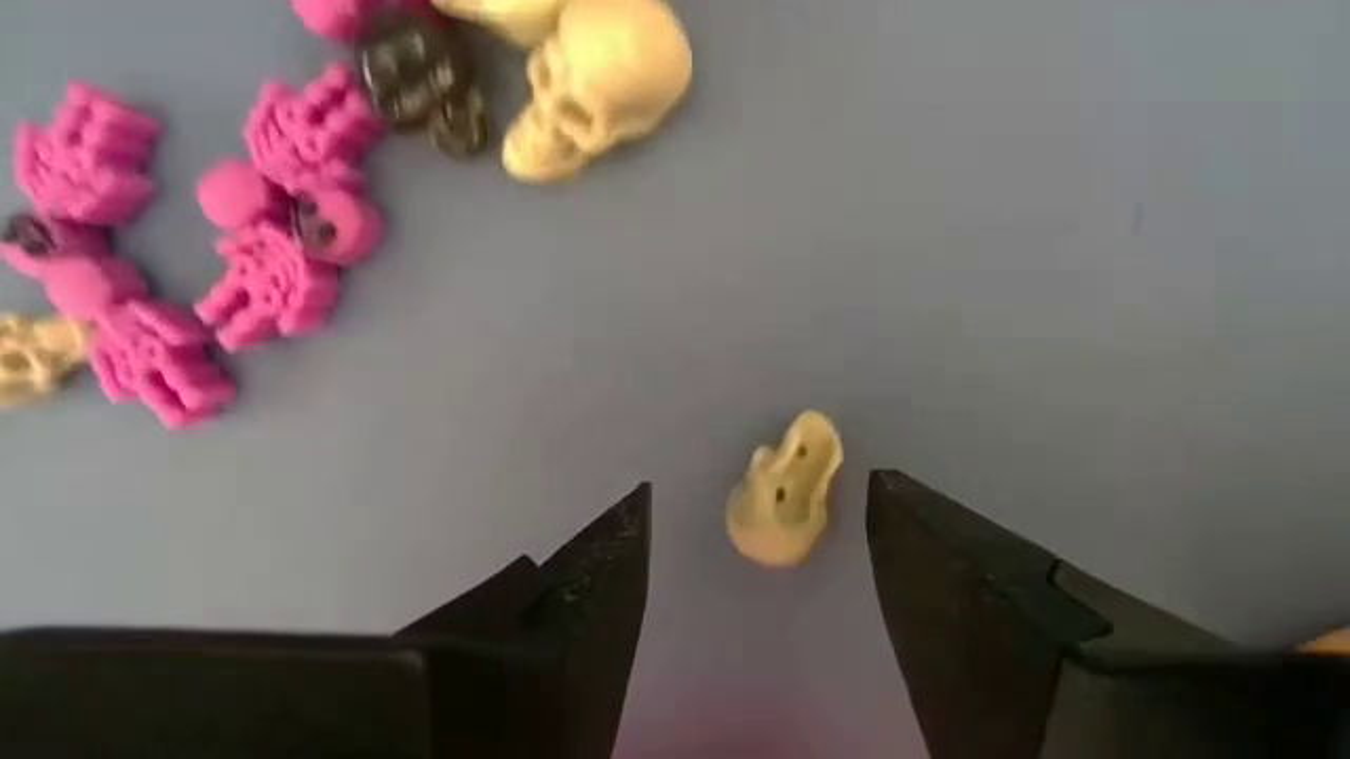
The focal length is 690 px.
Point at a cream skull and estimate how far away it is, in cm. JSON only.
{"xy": [612, 66], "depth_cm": 9.9}
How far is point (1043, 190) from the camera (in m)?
0.109
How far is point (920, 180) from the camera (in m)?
0.111
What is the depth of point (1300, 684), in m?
0.039
